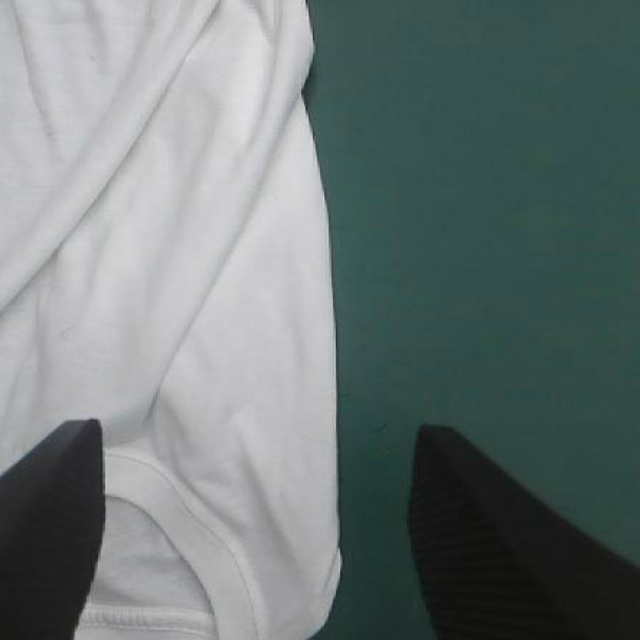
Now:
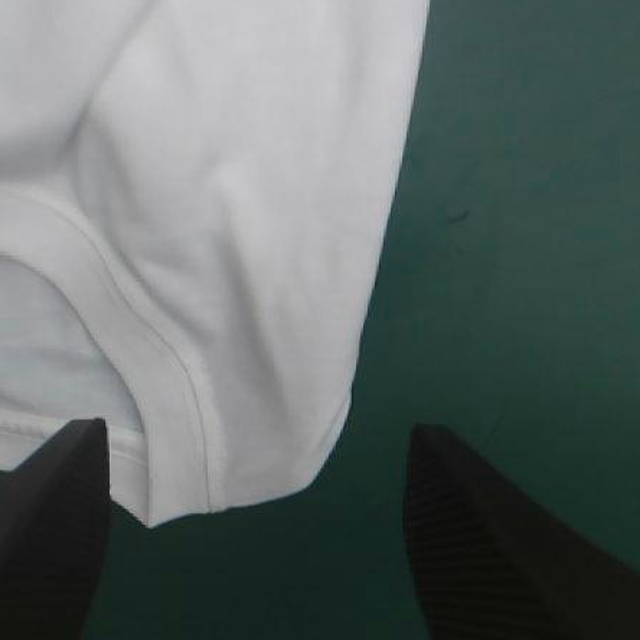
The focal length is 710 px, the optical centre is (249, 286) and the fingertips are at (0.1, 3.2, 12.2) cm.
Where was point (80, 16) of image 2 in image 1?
[149, 344]
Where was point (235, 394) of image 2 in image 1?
[266, 567]
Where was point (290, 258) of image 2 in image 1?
[282, 463]
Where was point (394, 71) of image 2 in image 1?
[321, 347]
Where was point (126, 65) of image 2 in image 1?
[176, 366]
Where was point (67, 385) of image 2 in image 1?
[159, 583]
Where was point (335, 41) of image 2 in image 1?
[285, 335]
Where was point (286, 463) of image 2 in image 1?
[305, 607]
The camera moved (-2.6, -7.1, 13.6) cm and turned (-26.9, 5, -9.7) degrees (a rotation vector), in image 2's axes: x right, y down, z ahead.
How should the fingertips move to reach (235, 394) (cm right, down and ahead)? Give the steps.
Match in image 1: (266, 567)
Lens distortion: small
Without the rotation = (266, 567) rotated by (26.9, -5, 9.7) degrees = (187, 215)
Shift in y = 215 - 394 = -179 px
Pixels from centre = 215 - 286 = -71 px
Depth = (focal length × move down - pixels from centre × move ahead) / shift = (710 × (-7.1) - (-71) × 13.6) / (-179) = (-5041 - (-965.6)) / (-179) = -4075.4 / (-179) = 22.8 cm
Right of the camera = (x - centre x) × depth / focal length = (235 - 249) × 22.8 / 710 = -0.4 cm
Down from the camera = (y - centre y) × depth / focal length = (394 - 286) × 22.8 / 710 = 3.5 cm
From the fingertips = (right, down, depth) - fingertips = (-0.4, 3.5, 22.8) - (0.1, 3.2, 12.2) = (-0.5, 0.3, 10.6) cm
Between the fingers? no
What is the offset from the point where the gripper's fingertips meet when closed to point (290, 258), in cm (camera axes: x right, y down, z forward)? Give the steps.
Match in image 1: (282, 463)
Lens distortion: small
Without the rotation = (282, 463) rotated by (26.9, -5, 9.7) degrees = (218, 122)
Shift in y = 122 - 258 = -136 px
Pixels from centre = 122 - 286 = -164 px
Depth = (focal length × move down - pixels from centre × move ahead) / shift = (710 × (-7.1) - (-164) × 13.6) / (-136) = (-5041 - (-2230.4)) / (-136) = -2810.6 / (-136) = 20.7 cm
Right of the camera = (x - centre x) × depth / focal length = (290 - 249) × 20.7 / 710 = 1.2 cm
Down from the camera = (y - centre y) × depth / focal length = (258 - 286) × 20.7 / 710 = -0.8 cm
From the fingertips = (right, down, depth) - fingertips = (1.2, -0.8, 20.7) - (0.1, 3.2, 12.2) = (1.1, -4.0, 8.5) cm
Between the fingers? no
